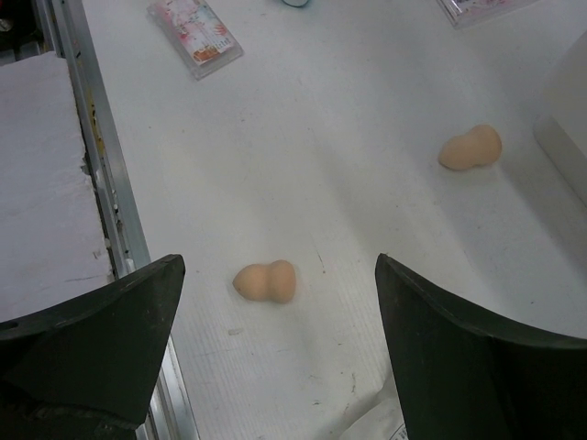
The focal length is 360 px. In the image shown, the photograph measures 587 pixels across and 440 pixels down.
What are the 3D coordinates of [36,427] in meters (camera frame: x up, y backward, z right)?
(-0.040, -0.070, -0.051)

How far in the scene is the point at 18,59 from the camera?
0.425 meters

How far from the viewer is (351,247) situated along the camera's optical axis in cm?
34.8

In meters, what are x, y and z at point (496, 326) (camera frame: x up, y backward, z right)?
(-0.023, -0.079, 0.045)

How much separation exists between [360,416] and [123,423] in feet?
0.843

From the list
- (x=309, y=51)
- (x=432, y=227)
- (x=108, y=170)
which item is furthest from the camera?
(x=309, y=51)

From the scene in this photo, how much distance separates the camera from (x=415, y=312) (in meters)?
0.106

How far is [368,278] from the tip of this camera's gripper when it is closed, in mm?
208

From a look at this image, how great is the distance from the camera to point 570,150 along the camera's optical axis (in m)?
0.343

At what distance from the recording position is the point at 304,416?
31.0 centimetres

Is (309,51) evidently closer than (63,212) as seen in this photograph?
No

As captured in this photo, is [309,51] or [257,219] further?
[309,51]

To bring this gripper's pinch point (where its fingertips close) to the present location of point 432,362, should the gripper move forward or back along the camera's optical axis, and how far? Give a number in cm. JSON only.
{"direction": "back", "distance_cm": 5.6}

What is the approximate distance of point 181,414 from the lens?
0.313 m

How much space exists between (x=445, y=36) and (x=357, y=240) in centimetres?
26.5

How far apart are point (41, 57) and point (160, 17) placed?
0.149m

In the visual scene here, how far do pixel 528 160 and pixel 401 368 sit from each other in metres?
0.340

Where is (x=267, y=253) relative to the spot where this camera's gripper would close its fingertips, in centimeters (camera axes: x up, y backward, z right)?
(-1.1, -20.0, -1.9)

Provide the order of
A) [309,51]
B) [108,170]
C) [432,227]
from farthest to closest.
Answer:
[309,51] → [108,170] → [432,227]

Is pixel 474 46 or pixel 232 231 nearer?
pixel 232 231

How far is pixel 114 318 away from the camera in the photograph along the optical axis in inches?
3.75

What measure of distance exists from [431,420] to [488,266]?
287 millimetres

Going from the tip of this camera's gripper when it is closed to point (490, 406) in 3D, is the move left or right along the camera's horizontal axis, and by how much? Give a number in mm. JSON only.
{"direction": "right", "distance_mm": 43}

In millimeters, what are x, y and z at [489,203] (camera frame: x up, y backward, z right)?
(21, -355, 194)

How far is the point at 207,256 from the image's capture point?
1.149 feet

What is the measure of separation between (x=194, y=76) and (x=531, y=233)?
390mm

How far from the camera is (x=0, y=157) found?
384mm
